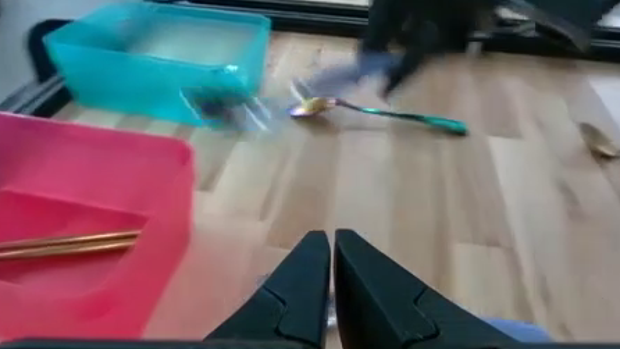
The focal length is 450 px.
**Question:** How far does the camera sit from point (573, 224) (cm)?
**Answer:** approximately 33.6 cm

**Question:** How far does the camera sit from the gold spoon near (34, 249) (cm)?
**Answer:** approximately 28.4 cm

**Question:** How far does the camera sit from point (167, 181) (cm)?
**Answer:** approximately 30.7 cm

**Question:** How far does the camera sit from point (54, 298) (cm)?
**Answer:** approximately 19.7 cm

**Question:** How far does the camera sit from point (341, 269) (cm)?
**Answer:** approximately 8.8 cm

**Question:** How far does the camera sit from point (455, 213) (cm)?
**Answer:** approximately 34.0 cm

